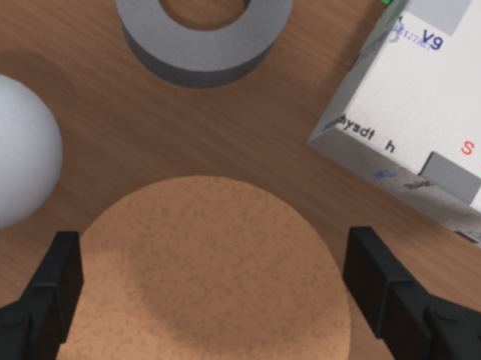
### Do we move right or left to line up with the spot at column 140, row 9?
Left.

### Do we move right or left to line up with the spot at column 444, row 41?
Right.

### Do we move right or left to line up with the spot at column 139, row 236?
Left.

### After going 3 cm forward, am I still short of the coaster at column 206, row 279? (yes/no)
No.

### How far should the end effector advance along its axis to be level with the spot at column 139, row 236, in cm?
1.9 cm.

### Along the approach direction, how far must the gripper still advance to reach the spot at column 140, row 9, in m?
0.040 m.

